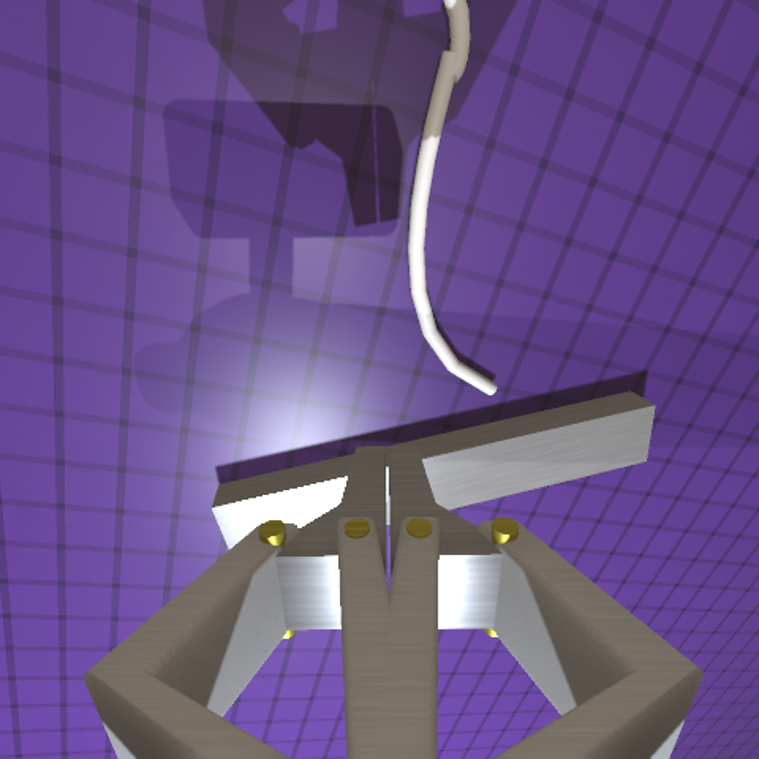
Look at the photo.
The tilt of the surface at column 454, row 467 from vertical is 90°.
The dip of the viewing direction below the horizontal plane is 65°.
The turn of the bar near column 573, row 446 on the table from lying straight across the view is 9°.
